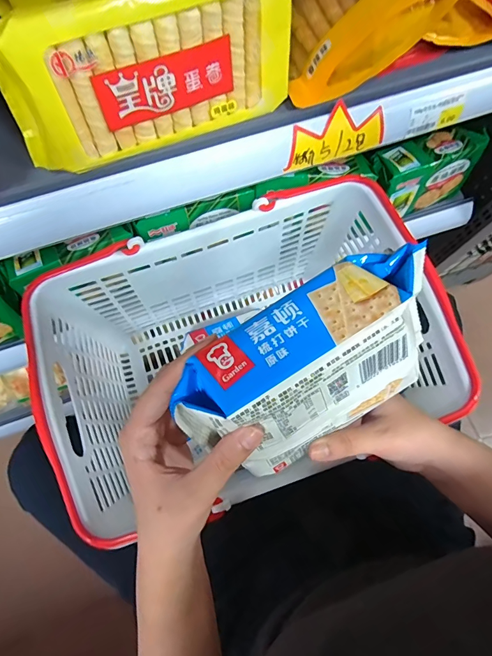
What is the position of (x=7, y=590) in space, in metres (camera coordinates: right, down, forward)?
(-0.784, 0.863, 1.219)

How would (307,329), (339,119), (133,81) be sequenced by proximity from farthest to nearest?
(339,119), (133,81), (307,329)

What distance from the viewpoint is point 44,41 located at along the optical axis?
0.25 meters

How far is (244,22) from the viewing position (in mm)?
296

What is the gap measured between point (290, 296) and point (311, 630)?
20.9 cm

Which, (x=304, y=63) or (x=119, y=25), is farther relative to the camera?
(x=304, y=63)

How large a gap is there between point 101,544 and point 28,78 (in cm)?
38.8

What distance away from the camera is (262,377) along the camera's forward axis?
0.20 meters

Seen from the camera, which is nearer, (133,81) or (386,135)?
(133,81)

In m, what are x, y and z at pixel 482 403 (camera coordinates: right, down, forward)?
(0.686, 0.222, 1.142)

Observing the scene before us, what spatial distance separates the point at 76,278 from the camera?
46.6 cm

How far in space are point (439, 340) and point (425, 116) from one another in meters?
0.23

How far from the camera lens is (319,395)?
8.44 inches

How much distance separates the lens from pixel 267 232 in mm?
511

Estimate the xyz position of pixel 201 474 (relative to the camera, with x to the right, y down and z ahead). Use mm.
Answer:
(-24, 80, 208)

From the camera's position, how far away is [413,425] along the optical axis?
0.28 meters

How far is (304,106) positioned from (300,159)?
0.04 metres

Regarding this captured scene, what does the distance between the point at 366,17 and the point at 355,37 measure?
14mm

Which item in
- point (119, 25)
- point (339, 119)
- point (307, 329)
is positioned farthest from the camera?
point (339, 119)

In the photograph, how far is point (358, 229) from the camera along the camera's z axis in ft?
1.71

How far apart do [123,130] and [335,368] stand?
0.854 ft

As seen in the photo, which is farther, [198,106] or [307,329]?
[198,106]

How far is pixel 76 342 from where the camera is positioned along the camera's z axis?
503mm
